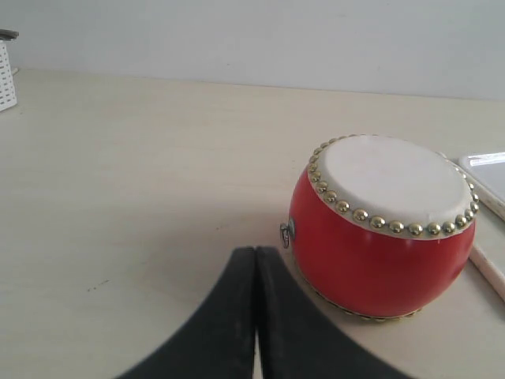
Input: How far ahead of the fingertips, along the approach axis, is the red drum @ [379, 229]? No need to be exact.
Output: 11 centimetres.
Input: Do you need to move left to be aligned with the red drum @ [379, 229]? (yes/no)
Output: No.
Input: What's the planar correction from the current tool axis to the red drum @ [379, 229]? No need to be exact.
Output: 8 centimetres to the right, 4 centimetres down.
